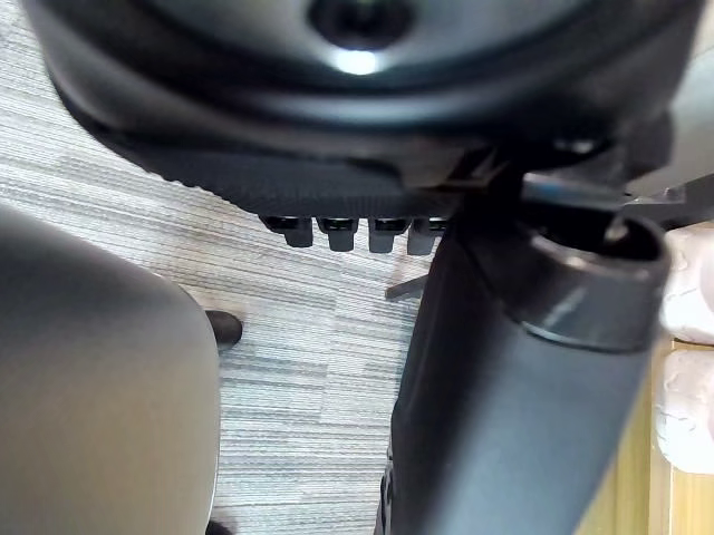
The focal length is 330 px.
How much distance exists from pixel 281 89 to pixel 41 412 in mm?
110

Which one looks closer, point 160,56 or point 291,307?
point 160,56

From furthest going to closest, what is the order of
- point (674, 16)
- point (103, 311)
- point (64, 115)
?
point (64, 115) > point (103, 311) > point (674, 16)

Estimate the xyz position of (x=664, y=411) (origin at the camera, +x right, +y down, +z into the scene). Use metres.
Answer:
(0.183, 0.079, 0.203)

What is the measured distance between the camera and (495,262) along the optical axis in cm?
4.5

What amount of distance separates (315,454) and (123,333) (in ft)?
1.65

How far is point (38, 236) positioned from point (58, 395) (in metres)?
0.05

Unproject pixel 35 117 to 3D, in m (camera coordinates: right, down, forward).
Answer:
(-0.461, -0.231, 0.447)

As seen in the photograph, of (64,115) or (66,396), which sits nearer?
(66,396)

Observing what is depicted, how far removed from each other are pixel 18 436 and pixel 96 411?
25mm

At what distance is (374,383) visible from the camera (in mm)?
600

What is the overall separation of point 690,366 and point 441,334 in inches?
10.01

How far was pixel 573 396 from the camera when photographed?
0.04 meters

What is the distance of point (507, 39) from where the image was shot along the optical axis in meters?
0.04

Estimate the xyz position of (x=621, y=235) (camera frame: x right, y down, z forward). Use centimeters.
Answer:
(3.7, -0.7, 4.8)

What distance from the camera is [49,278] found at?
0.334 ft

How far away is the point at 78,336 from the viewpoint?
0.348 ft

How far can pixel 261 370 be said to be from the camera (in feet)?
1.75

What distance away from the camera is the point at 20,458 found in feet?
0.27

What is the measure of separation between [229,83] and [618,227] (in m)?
0.06

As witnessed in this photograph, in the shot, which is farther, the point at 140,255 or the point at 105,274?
the point at 140,255

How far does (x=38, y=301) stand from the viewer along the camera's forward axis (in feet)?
0.31

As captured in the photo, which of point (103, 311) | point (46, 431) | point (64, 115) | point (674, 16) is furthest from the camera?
point (64, 115)
